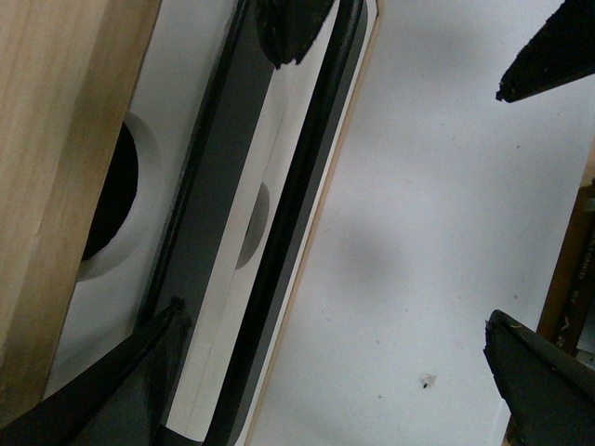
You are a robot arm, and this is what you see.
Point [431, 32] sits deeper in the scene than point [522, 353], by 17.4 centimetres.
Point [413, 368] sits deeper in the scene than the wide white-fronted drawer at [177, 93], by 15.6 centimetres.
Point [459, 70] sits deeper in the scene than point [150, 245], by 15.5 centimetres.
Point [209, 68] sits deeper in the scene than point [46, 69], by 3.5 centimetres.
